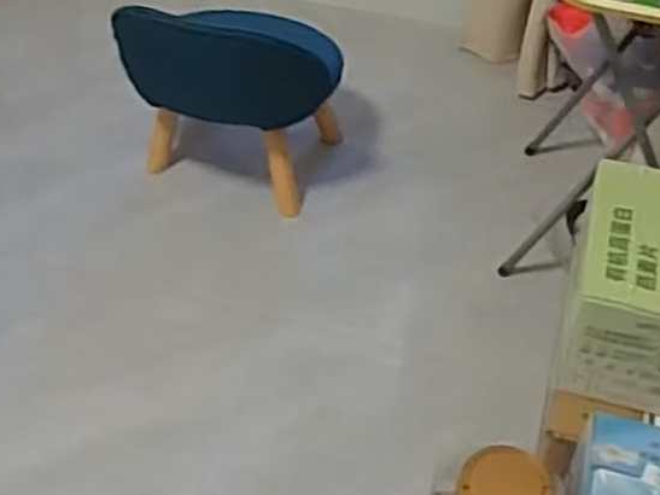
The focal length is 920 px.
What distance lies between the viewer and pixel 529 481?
1.15 metres

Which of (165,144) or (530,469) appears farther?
(165,144)

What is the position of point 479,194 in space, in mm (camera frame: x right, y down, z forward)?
(332, -116, 2018)

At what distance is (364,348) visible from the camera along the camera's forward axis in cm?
182.1

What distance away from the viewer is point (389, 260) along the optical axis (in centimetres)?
195.5

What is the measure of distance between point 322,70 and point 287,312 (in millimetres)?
489

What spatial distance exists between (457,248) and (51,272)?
0.84 meters

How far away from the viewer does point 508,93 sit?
6.954 feet

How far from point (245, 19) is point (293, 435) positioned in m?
0.81

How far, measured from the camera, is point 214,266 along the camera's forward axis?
192.1 centimetres

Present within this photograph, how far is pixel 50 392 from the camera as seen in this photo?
161.4cm

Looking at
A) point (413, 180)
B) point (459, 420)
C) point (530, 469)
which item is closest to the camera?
point (530, 469)

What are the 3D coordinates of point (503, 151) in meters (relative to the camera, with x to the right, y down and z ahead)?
(0.394, -0.218, 2.062)

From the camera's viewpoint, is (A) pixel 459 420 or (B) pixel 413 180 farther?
(B) pixel 413 180

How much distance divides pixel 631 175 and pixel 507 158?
711 millimetres

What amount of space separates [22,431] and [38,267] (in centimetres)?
46.6

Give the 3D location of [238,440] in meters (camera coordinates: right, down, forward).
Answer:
(-0.164, 0.344, 1.648)

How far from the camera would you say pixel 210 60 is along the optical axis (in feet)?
5.80

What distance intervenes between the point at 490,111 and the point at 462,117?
6.6 cm

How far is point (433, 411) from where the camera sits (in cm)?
168.6

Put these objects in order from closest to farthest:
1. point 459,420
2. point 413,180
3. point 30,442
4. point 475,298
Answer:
point 30,442 < point 459,420 < point 475,298 < point 413,180

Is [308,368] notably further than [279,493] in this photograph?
Yes

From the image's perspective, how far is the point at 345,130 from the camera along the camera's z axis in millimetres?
2154
